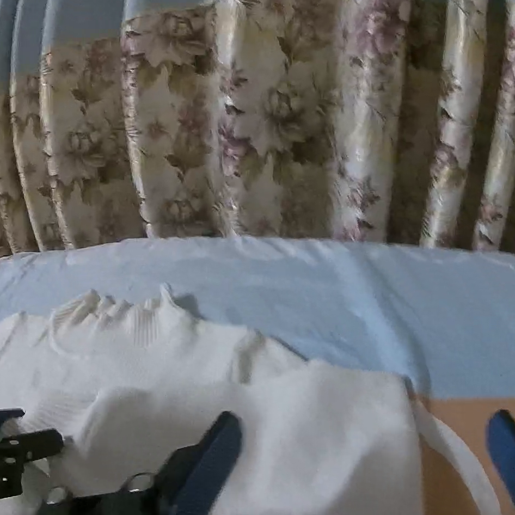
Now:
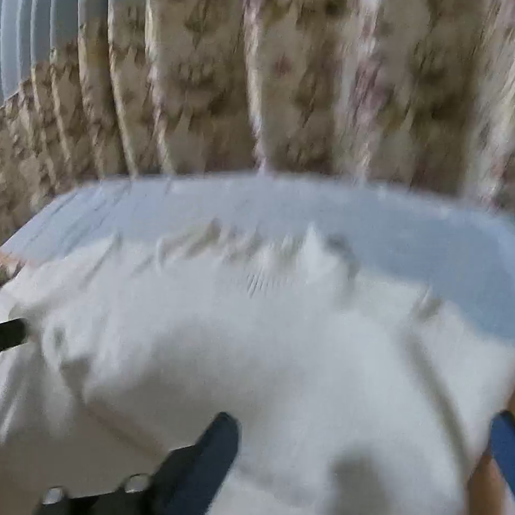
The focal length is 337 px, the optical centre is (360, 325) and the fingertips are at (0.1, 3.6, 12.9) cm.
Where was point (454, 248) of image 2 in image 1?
[296, 282]
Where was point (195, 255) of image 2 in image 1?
[79, 322]
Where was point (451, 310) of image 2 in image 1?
[273, 343]
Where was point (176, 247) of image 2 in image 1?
[65, 317]
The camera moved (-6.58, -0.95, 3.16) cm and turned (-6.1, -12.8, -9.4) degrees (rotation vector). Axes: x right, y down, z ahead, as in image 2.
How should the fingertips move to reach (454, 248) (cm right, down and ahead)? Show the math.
In image 1: (296, 282)
Lens distortion: too large to triangulate
Depth: about 28.9 cm
Right of the camera: about 8.4 cm
Down from the camera: about -6.9 cm
Offset = (right, down, depth) - fingertips = (8.4, -6.9, 28.9) - (0.1, 3.6, 12.9) = (8.3, -10.5, 16.0) cm
Between the fingers? no
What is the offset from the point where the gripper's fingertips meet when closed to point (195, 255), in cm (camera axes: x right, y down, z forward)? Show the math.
In image 1: (79, 322)
Lens distortion: too large to triangulate
Depth: about 26.7 cm
Right of the camera: about -14.6 cm
Down from the camera: about -6.2 cm
Offset = (right, down, depth) - fingertips = (-14.6, -6.2, 26.7) - (0.1, 3.6, 12.9) = (-14.7, -9.8, 13.8) cm
Between the fingers? no
